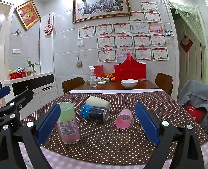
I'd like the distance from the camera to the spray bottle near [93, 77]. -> around 1.03 metres
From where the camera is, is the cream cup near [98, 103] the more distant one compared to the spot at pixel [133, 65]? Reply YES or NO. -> NO
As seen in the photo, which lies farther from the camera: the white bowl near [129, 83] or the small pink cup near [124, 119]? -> the white bowl
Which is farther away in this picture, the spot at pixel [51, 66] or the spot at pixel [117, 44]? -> the spot at pixel [51, 66]
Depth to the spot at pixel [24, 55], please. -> around 1.23 metres
